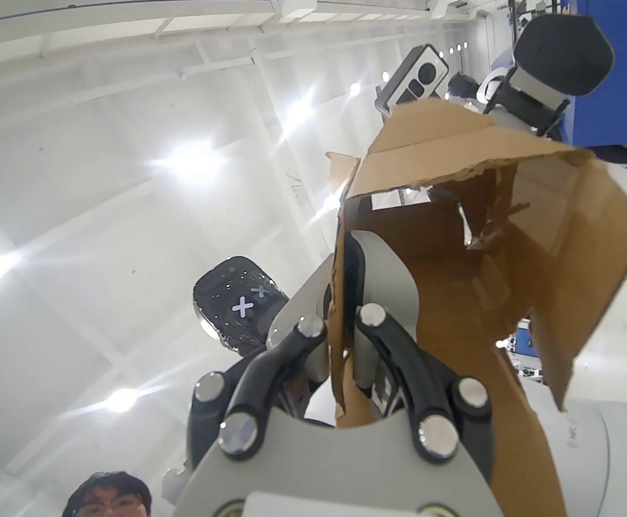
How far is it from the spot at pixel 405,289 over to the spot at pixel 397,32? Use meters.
7.60

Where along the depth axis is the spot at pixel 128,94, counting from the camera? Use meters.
3.14

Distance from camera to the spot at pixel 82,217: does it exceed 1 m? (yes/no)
Yes.

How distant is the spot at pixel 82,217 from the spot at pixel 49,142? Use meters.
0.84

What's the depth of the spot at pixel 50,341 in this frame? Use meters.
2.86

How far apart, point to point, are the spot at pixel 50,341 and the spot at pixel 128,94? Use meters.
2.88

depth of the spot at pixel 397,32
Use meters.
5.49

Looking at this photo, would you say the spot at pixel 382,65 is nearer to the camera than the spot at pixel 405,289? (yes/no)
No.

